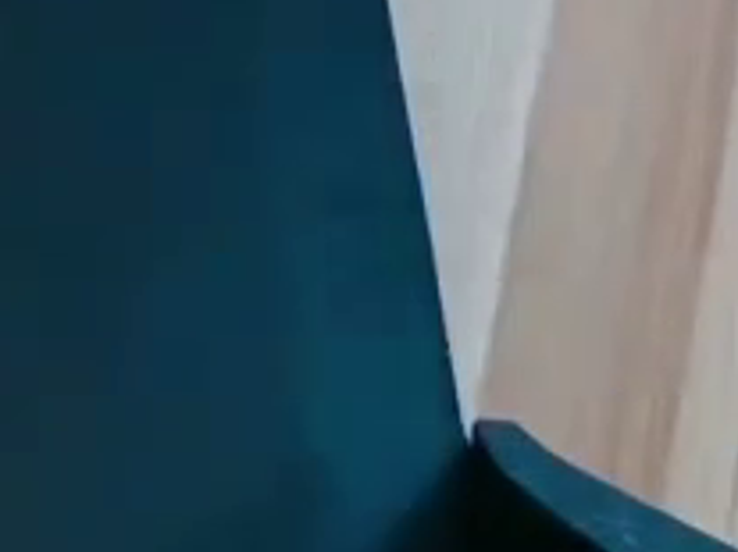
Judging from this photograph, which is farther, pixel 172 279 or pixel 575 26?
pixel 575 26

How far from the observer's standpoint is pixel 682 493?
187 millimetres

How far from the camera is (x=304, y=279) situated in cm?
10.2

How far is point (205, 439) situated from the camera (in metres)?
0.092

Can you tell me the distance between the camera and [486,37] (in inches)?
8.10

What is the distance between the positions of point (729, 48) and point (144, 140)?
127 millimetres

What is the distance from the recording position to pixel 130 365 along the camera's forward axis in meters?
0.094

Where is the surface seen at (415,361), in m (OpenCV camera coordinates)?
(0.003, 0.007, 0.101)

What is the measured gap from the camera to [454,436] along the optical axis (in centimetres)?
9.9

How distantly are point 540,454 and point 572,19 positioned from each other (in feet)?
0.393

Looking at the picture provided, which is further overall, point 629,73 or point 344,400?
point 629,73

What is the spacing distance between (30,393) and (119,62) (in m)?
0.036

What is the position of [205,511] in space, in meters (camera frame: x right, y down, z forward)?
(-0.013, 0.018, 0.089)

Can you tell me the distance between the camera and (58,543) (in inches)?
3.37

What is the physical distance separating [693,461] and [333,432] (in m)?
0.106

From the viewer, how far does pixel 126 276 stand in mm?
99

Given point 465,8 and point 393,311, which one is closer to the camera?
point 393,311

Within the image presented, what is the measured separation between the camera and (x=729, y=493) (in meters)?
0.187

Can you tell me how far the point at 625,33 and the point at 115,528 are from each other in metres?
0.145

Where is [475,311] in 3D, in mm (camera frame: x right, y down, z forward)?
(16, 6, 194)
